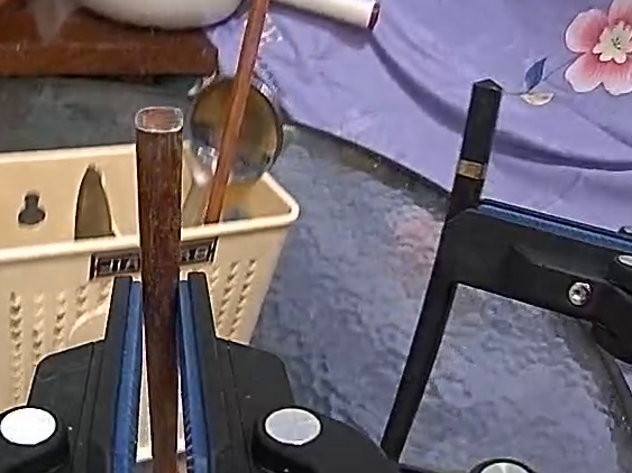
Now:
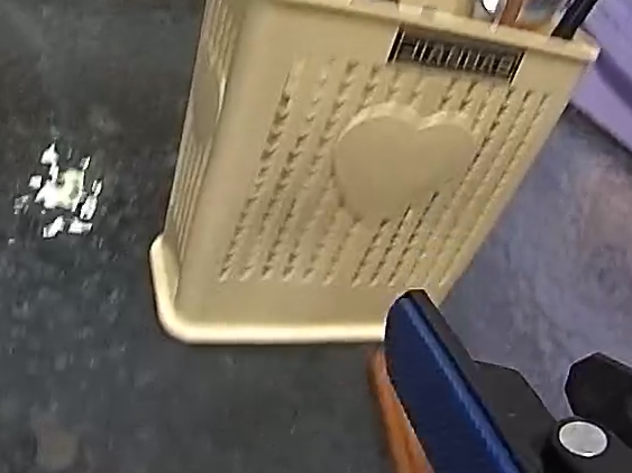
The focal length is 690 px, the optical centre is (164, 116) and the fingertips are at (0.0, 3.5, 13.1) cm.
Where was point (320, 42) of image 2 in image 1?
[28, 281]
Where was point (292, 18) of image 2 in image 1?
[0, 272]
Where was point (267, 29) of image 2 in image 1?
out of view
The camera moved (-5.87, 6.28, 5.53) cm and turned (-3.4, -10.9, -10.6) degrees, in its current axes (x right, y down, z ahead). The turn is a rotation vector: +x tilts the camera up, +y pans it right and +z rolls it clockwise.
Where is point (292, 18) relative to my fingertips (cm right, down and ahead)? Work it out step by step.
Match in image 1: (0, 272)
Lens distortion: small
Corrected for the turn = (0, 272) rotated by (3.4, 10.9, 10.6) degrees = (114, 206)
Shift in y = 206 - 18 = 188 px
Pixels from centre = 206 - 116 = 90 px
Depth = (focal length × move down - pixels from centre × move ahead) / shift = (690 × 6.28 - 90 × 5.53) / 188 = (4333.2 - 497.7) / 188 = 3835.5 / 188 = 20.4 cm
Right of the camera ≈ 3.9 cm
Down from the camera ≈ -3.0 cm
From the fingertips = (right, down, depth) - fingertips = (3.9, -3.0, 20.4) - (0.0, 3.5, 13.1) = (3.9, -6.5, 7.3) cm
If I closed now, would that point be between the fingertips? no
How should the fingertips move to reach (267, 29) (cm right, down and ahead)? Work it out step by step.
Match in image 1: out of view, so can't triangulate
Depth by eye ≈ 20.0 cm
Right of the camera = (x - centre x) × depth / focal length = (267 - 164) × 20.0 / 690 = 3.0 cm
Down from the camera = (y - centre y) × depth / focal length = (29 - 116) × 20.0 / 690 = -2.5 cm
From the fingertips = (right, down, depth) - fingertips = (3.0, -2.5, 20.0) - (0.0, 3.5, 13.1) = (3.0, -6.0, 6.9) cm
If I closed now, would that point be between the fingertips? no
